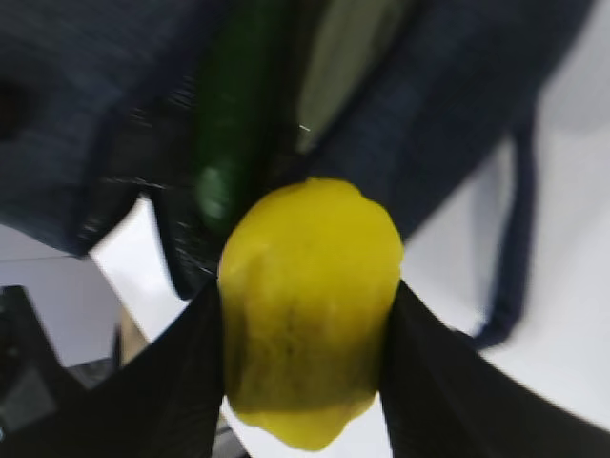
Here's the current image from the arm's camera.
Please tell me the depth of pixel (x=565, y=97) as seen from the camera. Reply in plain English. Pixel (x=565, y=97) sits about 8.3 inches away.
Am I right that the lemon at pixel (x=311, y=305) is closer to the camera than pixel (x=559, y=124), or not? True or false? true
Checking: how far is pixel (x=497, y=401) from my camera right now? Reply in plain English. Roughly 2.7 inches from the viewpoint.
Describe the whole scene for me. A dark gripper is holding a rounded, shiny yellow object over a white surface. Behind it is a dark navy, fabric-like item with a strap or handle loop, and a long green object and a paler greenish one lie in it. The background is blurry.
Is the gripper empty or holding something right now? It's holding something between its fingers.
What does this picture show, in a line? A close-up wrist view of a gripper with a yellow, lemon-like object, with a dark navy fabric-like item and green objects blurred behind.
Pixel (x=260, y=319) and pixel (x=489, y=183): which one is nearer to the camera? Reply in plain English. Pixel (x=260, y=319) is closer to the camera.
